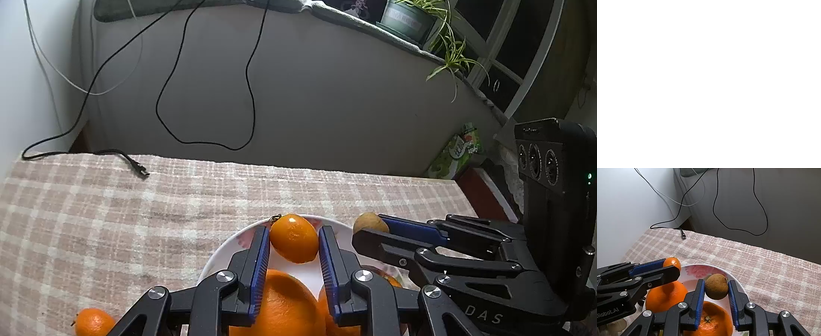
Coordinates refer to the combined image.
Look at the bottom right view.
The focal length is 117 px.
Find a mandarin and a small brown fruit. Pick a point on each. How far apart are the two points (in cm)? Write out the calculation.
Mandarin: pixel (672, 262), depth ≈ 13.8 cm
Small brown fruit: pixel (716, 286), depth ≈ 10.9 cm
Gap in the image plane ≈ 5.8 cm
Depth gap = 13.8 - 10.9 = 2.9 cm
Total distance = √(gap in the image plane² + depth gap²) = √(5.8² + 2.9²) = 6.5 cm
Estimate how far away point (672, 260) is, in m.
0.141
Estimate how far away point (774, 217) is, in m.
0.422
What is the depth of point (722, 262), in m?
0.235
